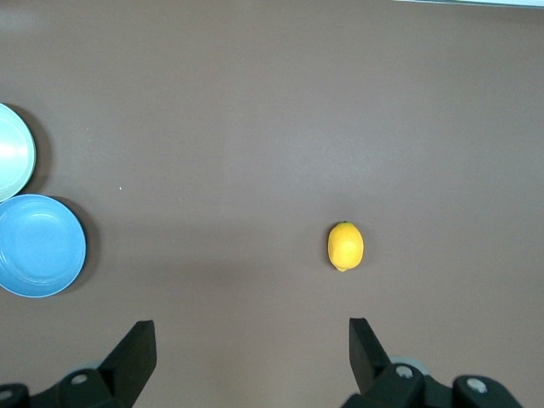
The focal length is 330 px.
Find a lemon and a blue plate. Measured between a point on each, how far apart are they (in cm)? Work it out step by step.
Lemon: at (346, 246), depth ~ 59.2 cm
Blue plate: at (42, 237), depth ~ 62.7 cm
Gap across the image ~ 57.5 cm
Depth gap = 62.7 - 59.2 = 3.5 cm
Total distance = sqrt(gap across the image**2 + depth gap**2) = sqrt(57.5**2 + 3.5**2) = 57.6 cm
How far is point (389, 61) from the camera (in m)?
0.619
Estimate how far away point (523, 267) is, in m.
0.644
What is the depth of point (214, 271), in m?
0.646
